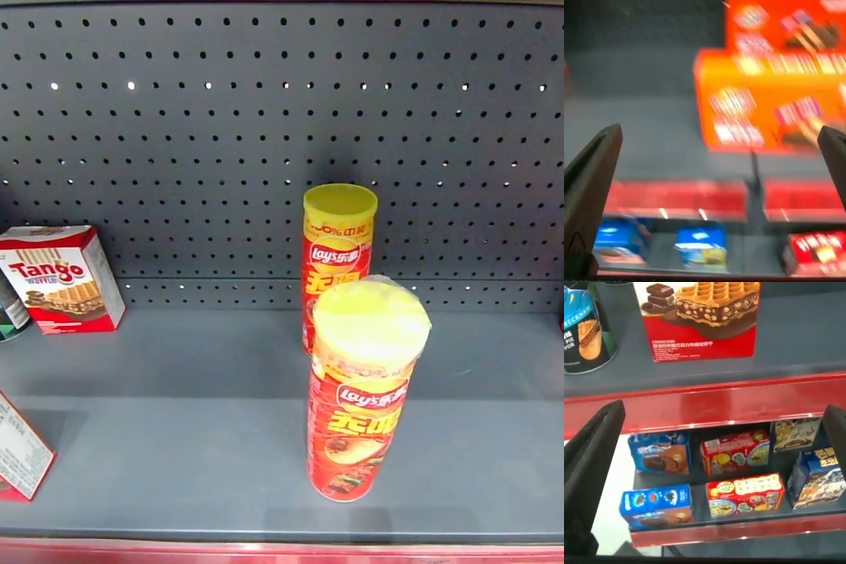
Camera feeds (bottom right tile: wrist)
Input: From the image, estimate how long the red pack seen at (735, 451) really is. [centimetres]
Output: 14.8 centimetres
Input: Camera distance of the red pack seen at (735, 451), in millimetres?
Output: 564 millimetres
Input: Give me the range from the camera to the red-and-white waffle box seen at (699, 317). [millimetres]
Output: 210 millimetres
